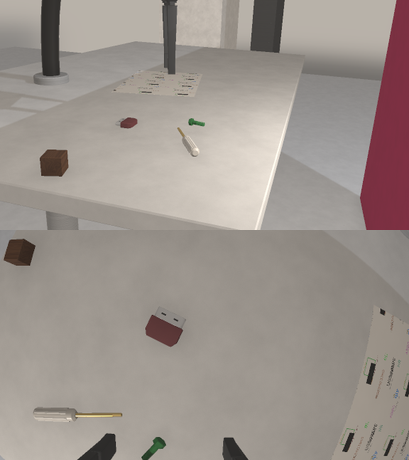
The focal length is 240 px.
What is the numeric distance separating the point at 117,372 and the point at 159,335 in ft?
0.201

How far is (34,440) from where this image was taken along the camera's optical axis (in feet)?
0.768

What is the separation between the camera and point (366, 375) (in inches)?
9.92

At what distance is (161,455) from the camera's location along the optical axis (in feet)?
0.793

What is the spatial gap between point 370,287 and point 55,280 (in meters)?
0.393

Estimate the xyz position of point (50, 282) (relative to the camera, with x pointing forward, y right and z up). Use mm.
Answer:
(233, -182, 76)

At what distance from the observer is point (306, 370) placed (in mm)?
248

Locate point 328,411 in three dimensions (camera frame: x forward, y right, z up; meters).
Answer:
(0.250, 0.149, -0.079)

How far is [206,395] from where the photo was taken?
243 millimetres

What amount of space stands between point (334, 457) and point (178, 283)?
0.942ft

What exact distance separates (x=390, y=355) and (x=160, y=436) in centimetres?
31.2

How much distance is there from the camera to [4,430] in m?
0.231

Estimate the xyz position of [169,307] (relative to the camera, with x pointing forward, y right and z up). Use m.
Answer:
(0.240, -0.036, 0.039)

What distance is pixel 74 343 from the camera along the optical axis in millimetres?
236

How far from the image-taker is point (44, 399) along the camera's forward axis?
235 mm

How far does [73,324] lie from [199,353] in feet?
0.474

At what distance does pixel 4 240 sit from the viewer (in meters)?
0.870
